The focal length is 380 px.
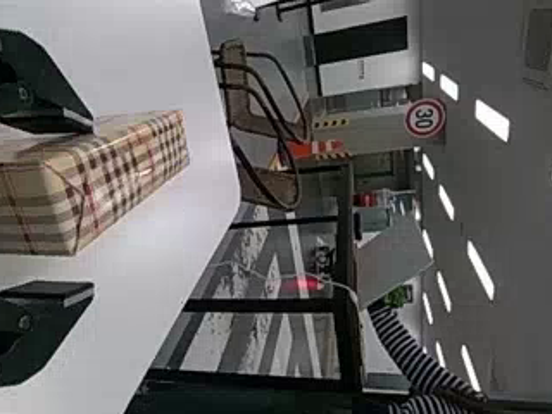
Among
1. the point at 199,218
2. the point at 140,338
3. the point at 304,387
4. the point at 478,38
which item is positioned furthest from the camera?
the point at 478,38

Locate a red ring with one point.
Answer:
[425, 119]

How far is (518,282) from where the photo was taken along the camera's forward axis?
461.1 cm

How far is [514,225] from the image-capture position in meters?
4.544

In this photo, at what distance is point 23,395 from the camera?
20.5 cm

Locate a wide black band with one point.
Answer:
[364, 42]

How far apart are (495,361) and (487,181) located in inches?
101.98

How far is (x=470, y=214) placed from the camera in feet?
20.687

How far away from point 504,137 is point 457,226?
273.8cm

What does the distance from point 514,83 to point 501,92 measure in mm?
420

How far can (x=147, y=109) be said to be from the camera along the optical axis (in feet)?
1.204

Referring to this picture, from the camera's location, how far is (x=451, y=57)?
21.770ft

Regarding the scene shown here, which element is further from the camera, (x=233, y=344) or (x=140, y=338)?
(x=233, y=344)

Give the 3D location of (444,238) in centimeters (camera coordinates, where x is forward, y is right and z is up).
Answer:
(812.2, 351.4, -67.3)

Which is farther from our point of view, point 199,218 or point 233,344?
point 233,344

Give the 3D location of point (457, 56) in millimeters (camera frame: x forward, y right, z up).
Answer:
(6250, 2938, 2456)

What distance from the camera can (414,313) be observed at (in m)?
10.493

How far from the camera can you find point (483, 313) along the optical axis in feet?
19.464

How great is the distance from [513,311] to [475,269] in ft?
4.536
